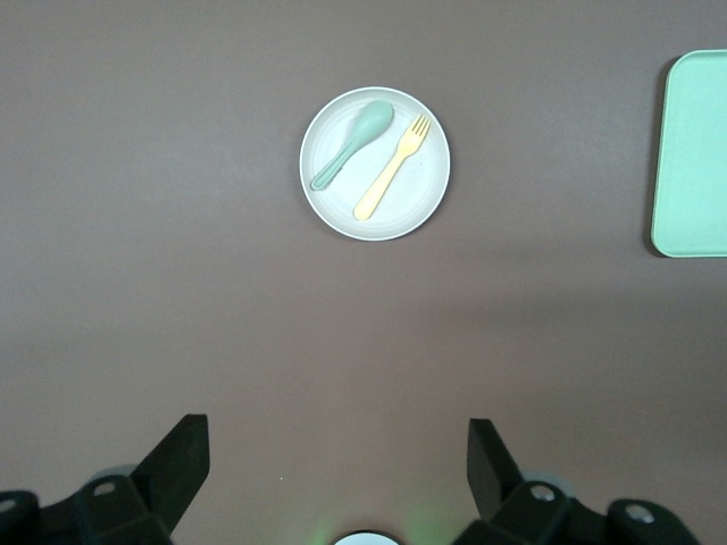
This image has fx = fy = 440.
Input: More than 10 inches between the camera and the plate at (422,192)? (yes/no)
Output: yes
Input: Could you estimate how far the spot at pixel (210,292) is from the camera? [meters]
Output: 0.643 meters
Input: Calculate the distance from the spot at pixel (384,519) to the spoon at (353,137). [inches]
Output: 23.1 inches
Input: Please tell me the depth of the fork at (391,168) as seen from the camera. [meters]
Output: 0.598 meters
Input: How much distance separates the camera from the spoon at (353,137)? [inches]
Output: 23.2 inches
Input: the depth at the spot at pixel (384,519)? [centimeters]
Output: 70.0 centimeters
